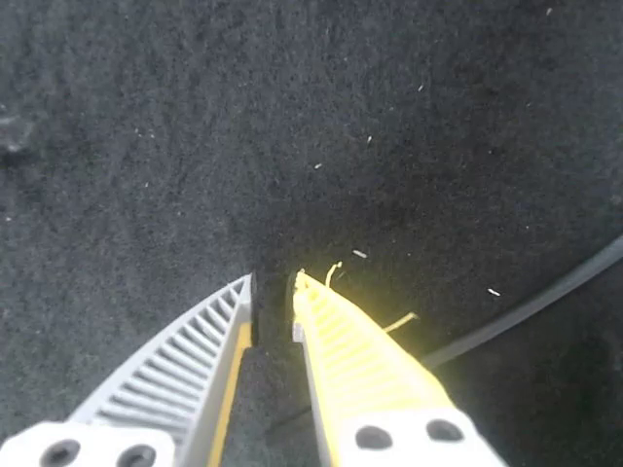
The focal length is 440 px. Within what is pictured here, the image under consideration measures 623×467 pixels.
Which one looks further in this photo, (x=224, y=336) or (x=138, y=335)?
(x=138, y=335)

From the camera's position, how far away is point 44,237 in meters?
0.131

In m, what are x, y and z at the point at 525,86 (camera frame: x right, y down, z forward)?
(0.063, -0.040, 0.125)

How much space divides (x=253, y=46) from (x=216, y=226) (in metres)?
0.052

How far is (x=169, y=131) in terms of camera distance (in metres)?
0.128

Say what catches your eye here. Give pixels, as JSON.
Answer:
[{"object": "dark cable", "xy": [525, 310]}]

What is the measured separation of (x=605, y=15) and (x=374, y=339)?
0.368 ft

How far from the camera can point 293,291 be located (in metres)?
0.129

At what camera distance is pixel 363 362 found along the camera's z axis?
9.2 centimetres

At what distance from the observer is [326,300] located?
0.369 feet

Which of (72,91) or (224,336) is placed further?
(72,91)

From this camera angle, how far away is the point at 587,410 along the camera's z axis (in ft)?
0.423

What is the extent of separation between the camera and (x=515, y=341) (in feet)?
0.423

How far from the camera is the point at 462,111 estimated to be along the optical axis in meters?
0.126

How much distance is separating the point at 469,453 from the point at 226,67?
0.110 meters

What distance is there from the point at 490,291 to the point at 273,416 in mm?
74

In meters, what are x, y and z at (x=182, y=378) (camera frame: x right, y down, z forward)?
(-0.023, 0.030, 0.087)
